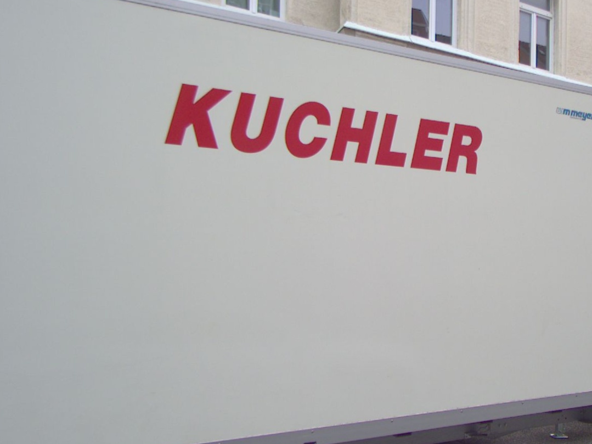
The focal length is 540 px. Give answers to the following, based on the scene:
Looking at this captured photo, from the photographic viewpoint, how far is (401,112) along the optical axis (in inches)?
132

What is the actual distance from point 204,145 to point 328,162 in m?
0.69

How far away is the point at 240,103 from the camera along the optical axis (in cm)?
306

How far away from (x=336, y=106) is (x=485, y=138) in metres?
1.08

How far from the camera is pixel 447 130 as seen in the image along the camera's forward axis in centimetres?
345

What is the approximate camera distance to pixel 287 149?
3.08 meters

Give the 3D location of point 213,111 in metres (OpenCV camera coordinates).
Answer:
(-0.42, -0.55, 3.00)

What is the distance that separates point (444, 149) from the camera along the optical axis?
3.41 meters

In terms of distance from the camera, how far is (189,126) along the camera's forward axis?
2.96 meters

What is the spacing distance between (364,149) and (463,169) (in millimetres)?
729

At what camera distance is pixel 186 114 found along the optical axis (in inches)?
116

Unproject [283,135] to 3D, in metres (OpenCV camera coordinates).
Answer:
(-0.06, -0.46, 3.10)

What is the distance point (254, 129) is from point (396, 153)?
876 mm

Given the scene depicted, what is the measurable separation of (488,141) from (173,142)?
2000 millimetres

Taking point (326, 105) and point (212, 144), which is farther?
point (326, 105)

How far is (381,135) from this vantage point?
130 inches

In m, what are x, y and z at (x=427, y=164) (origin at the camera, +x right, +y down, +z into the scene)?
(0.83, -0.35, 3.36)

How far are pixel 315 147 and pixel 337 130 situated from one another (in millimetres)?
176

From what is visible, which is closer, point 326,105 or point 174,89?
point 174,89

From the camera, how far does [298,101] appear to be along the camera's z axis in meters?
3.15
